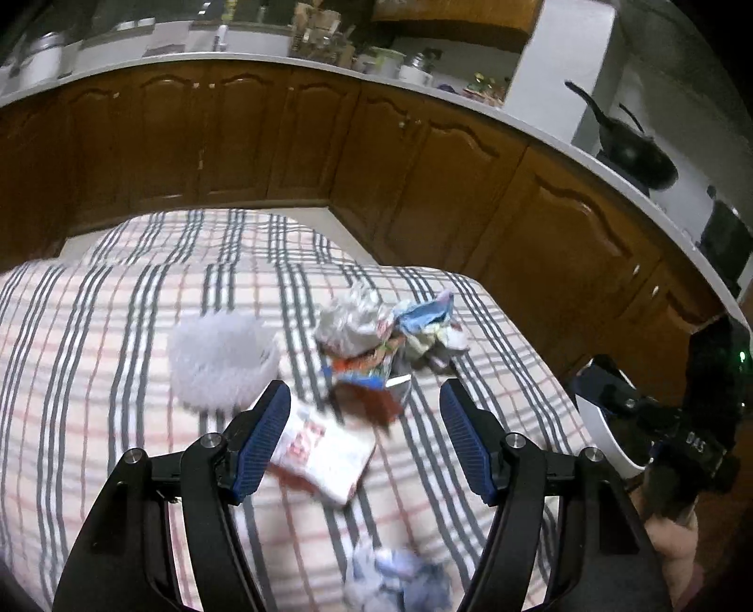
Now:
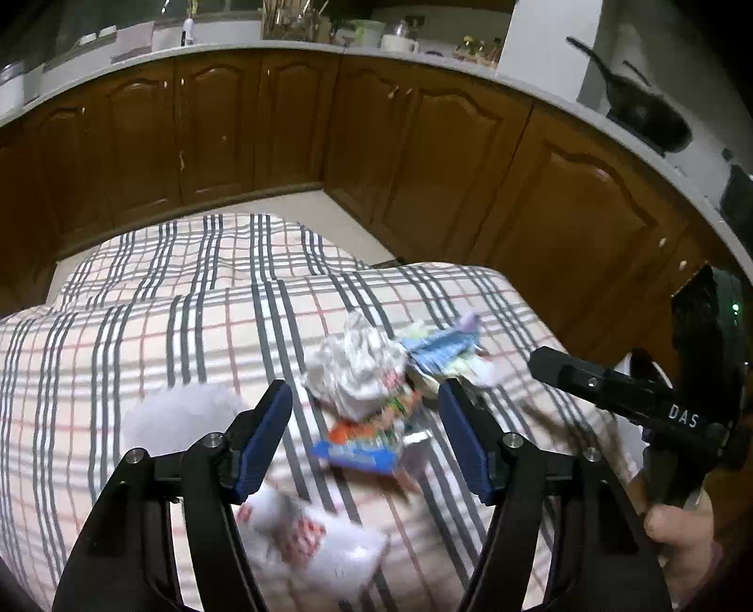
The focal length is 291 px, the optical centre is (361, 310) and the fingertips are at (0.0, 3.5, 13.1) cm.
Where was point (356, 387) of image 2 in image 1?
[358, 325]
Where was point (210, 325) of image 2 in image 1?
[241, 285]
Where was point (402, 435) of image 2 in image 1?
[388, 370]
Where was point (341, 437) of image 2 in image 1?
[341, 368]
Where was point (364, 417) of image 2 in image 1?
[361, 354]
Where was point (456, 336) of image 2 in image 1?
[434, 307]
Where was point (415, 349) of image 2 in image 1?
[402, 315]
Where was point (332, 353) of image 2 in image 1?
[341, 304]
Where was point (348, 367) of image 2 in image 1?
[354, 309]
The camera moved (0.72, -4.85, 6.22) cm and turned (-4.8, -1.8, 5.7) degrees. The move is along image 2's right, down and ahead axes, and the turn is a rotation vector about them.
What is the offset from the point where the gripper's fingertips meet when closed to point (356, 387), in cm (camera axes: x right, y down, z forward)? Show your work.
Same point in image 1: (358, 325)
Lens distortion: small
Corrected for the turn = (358, 325) rotated by (4.8, 1.8, -5.7) degrees = (367, 300)
Disparity in y = 300 - 387 = -87 px
Pixels from centre = 300 - 310 = -10 px
Depth = (focal length * move down - pixels from centre * move ahead) / disparity = (291 * (-4.85) - (-10) * 6.22) / (-87) = (-1411.35 - (-62.2)) / (-87) = -1349.15 / (-87) = 15.5 cm
Right of the camera = (x - centre x) * depth / focal length = (356 - 361) * 15.5 / 291 = -0.3 cm
Down from the camera = (y - centre y) * depth / focal length = (387 - 310) * 15.5 / 291 = 4.1 cm
From the fingertips = (right, down, depth) - fingertips = (-0.3, 4.1, 15.5) - (0.0, 3.5, 13.1) = (-0.3, 0.6, 2.4) cm
Between the fingers? no
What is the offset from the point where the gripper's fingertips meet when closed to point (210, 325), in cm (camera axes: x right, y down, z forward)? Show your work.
Same point in image 1: (241, 285)
Lens distortion: significant, but it mostly cancels in the depth
Corrected for the turn = (241, 285) rotated by (4.8, 1.8, -5.7) degrees = (247, 272)
Disparity in y = 272 - 325 = -53 px
Pixels from centre = 272 - 310 = -38 px
Depth = (focal length * move down - pixels from centre * move ahead) / disparity = (291 * (-4.85) - (-38) * 6.22) / (-53) = (-1411.35 - (-236.36)) / (-53) = -1174.99 / (-53) = 22.2 cm
Right of the camera ~ -12.9 cm
Down from the camera ~ 1.3 cm
From the fingertips = (right, down, depth) - fingertips = (-12.9, 1.3, 22.2) - (0.0, 3.5, 13.1) = (-12.9, -2.2, 9.1) cm
Between the fingers? no
